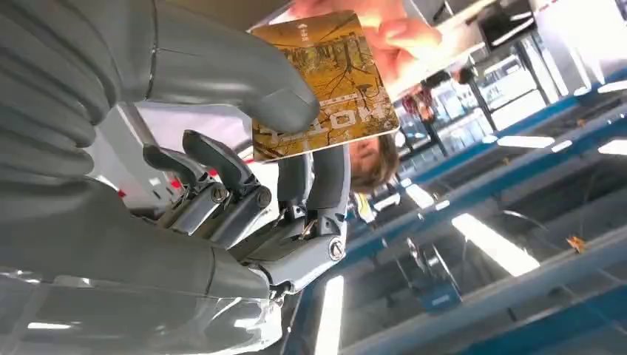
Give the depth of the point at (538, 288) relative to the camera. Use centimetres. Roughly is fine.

206

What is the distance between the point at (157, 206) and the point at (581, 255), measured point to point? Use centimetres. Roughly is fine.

246

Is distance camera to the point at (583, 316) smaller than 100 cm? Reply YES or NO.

NO

